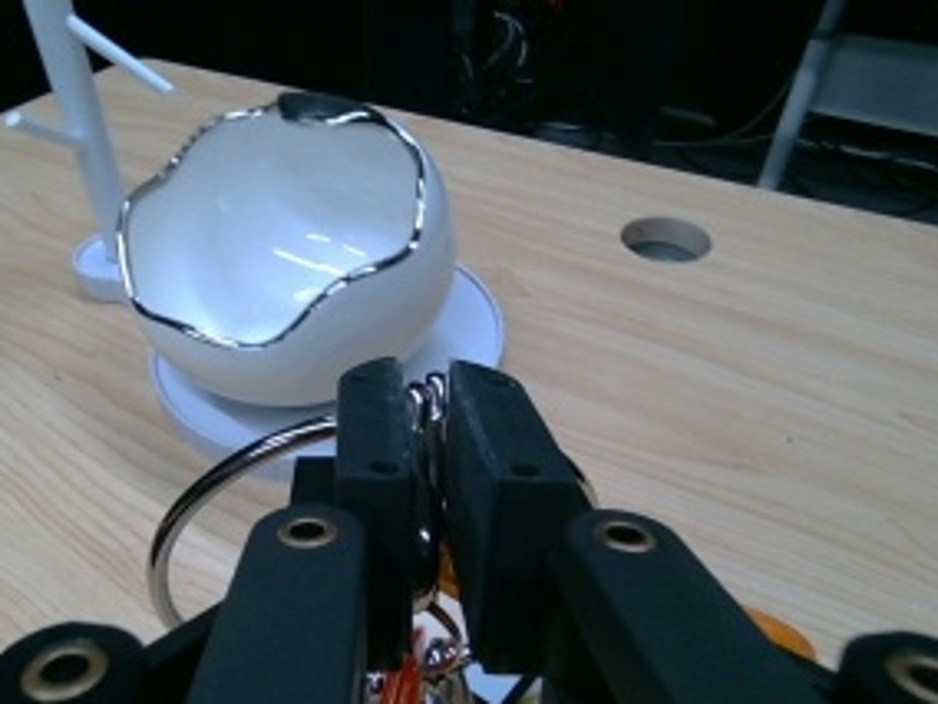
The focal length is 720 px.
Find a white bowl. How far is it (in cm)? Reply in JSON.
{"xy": [285, 233], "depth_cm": 34.8}
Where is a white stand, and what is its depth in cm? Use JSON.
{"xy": [61, 34], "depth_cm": 32.7}
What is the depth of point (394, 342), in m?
0.27
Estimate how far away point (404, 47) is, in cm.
150.6
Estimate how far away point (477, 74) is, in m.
1.82
